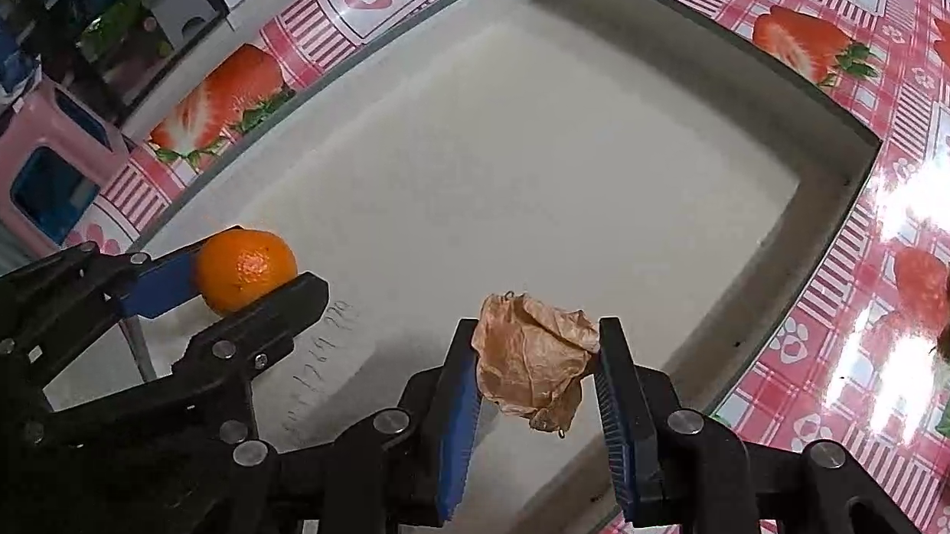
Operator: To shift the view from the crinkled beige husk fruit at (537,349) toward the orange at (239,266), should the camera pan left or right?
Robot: left
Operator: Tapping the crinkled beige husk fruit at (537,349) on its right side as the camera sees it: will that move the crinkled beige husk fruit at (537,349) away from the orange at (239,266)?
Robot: no
